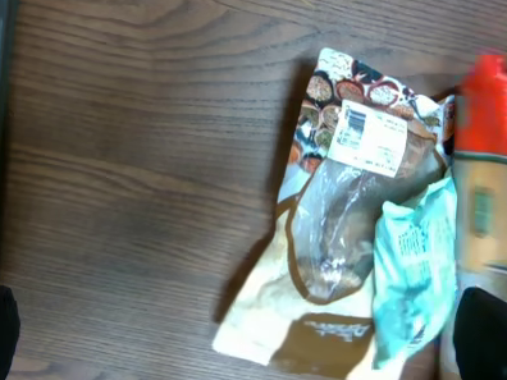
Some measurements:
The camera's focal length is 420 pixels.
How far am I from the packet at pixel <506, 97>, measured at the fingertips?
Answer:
248 mm
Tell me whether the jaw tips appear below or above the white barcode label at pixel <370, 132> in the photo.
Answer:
below
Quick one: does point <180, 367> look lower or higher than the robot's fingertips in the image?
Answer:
lower
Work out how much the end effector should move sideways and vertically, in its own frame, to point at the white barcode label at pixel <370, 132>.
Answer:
93 mm right; 30 mm down
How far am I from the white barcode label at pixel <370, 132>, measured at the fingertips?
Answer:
210 mm
